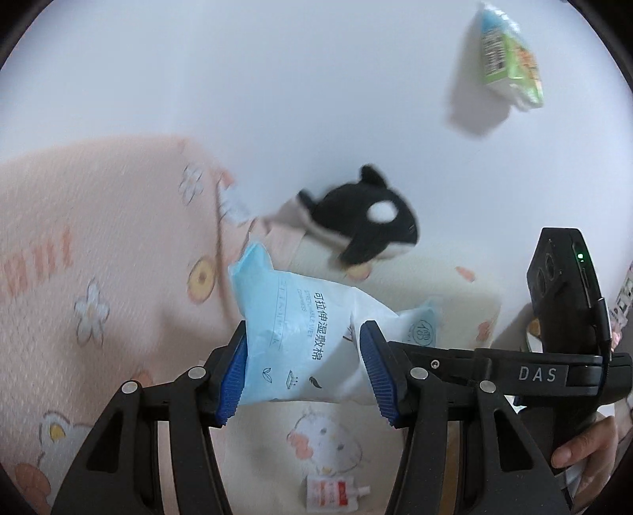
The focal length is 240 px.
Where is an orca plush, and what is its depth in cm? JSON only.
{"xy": [363, 217], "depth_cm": 37.5}
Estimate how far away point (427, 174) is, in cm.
44.7
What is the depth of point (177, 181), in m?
0.305
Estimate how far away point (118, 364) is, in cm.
17.9
